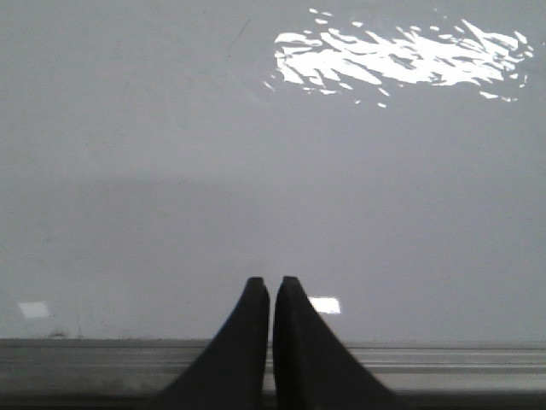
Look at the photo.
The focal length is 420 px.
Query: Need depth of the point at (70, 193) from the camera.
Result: The depth is 17.2 centimetres.
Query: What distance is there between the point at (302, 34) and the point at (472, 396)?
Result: The distance is about 16.2 centimetres.
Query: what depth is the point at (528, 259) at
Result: Maybe 17.4 centimetres.
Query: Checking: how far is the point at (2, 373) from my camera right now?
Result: It's about 14.9 centimetres away.
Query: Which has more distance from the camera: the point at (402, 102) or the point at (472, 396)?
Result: The farther one is the point at (402, 102).
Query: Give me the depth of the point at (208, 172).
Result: I'd estimate 17.5 centimetres.
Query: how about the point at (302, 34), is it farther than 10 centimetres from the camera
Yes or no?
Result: yes
